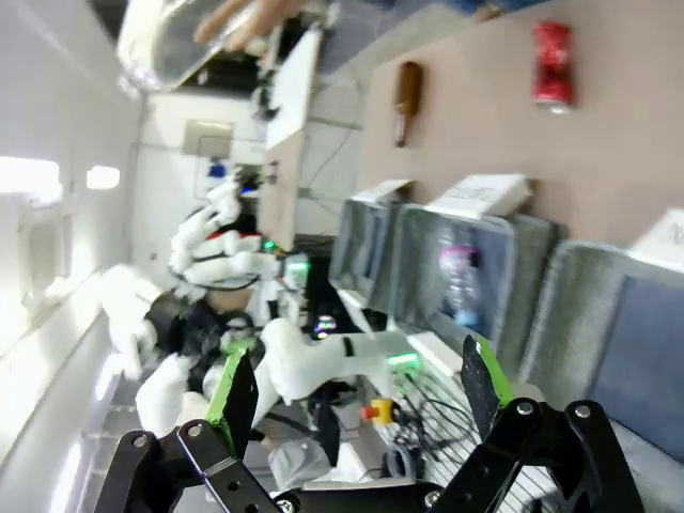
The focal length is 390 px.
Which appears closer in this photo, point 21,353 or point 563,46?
point 563,46

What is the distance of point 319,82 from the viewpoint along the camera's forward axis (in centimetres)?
201.1

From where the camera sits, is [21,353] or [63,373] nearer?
[21,353]

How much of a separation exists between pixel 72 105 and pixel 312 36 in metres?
2.317

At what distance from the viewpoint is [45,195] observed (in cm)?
229.5

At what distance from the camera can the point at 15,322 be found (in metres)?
1.849

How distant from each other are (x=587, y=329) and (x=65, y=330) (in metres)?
3.561

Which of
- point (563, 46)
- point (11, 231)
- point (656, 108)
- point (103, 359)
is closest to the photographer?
point (656, 108)

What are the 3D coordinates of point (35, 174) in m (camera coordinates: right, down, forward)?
(-2.238, -0.639, 2.097)

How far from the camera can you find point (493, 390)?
0.108m

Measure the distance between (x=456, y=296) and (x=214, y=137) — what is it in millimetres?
5388

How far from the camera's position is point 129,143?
4.566 m

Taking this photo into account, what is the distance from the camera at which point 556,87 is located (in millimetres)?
399

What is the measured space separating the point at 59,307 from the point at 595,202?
349.2 cm

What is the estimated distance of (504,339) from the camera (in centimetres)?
42.4

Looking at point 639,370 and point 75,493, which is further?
point 75,493

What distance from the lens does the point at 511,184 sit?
46.7 centimetres

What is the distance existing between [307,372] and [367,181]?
50.5cm

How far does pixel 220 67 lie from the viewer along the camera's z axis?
201.22 inches

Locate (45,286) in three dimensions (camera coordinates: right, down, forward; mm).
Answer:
(-2317, 179, 2342)

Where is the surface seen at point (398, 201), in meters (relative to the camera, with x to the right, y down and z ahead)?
(0.108, -0.133, 0.815)

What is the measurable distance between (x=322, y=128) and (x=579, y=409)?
238.7cm

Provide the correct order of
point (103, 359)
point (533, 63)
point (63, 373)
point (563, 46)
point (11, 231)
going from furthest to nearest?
point (103, 359)
point (63, 373)
point (11, 231)
point (533, 63)
point (563, 46)
